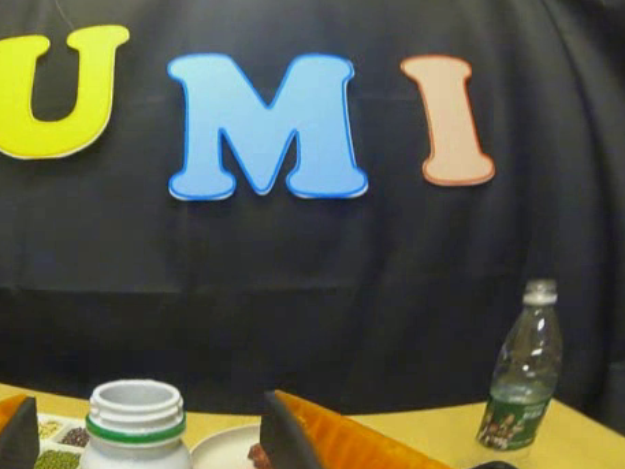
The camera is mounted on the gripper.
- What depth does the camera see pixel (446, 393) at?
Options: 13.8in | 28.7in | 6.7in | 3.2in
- 28.7in
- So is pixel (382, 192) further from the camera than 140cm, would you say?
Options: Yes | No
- No
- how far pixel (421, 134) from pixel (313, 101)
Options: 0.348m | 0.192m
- 0.192m
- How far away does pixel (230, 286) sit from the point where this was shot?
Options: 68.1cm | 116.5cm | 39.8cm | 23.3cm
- 68.1cm
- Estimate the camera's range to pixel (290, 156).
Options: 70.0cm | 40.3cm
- 70.0cm
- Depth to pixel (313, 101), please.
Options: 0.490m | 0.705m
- 0.705m
